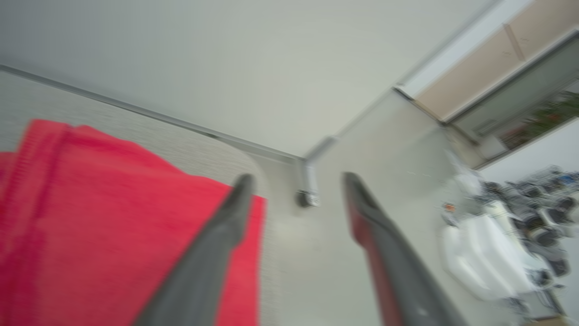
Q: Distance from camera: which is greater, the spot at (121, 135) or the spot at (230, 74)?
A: the spot at (230, 74)
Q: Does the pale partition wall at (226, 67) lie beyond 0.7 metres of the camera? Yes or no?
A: no
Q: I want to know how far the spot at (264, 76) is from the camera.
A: 0.577 metres
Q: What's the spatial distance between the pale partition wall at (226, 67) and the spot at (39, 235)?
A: 0.492 metres
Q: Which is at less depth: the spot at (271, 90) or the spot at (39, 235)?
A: the spot at (39, 235)
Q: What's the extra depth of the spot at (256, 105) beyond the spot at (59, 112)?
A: 0.447 metres
